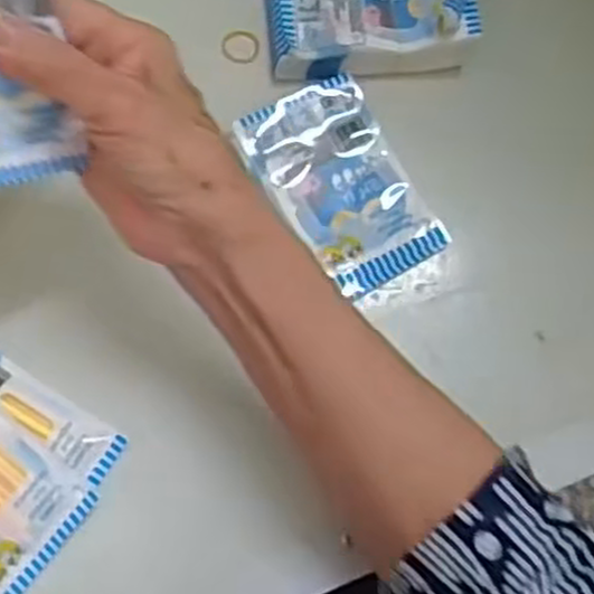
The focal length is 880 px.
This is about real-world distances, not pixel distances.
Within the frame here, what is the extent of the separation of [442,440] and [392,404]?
23mm

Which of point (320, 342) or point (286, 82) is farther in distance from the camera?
point (286, 82)

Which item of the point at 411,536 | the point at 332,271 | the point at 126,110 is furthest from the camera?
the point at 332,271

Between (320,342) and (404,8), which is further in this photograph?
(404,8)

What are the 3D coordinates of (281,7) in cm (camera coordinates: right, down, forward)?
(-0.8, -15.5, 45.8)

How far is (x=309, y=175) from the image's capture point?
455 mm

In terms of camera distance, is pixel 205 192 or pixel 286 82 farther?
pixel 286 82

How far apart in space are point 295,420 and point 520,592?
0.332ft

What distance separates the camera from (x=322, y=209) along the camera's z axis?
452mm

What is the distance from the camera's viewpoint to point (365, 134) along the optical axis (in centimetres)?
46.0

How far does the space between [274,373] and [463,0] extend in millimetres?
234

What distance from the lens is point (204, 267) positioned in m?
0.34

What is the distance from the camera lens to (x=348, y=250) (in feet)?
1.45

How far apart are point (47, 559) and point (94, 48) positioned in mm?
226

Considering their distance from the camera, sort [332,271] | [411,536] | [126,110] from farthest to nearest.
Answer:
[332,271] > [411,536] > [126,110]

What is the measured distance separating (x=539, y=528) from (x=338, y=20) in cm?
26.6

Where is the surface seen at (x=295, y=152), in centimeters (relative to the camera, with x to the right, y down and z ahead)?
(-0.1, -7.6, 45.3)

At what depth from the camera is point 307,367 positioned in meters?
0.34

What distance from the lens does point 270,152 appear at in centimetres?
45.5

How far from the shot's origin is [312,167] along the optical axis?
0.46 metres

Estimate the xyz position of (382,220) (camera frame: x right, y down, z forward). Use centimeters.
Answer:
(4.3, -3.9, 45.2)

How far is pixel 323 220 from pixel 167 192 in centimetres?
14.2

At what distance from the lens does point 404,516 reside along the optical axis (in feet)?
1.12
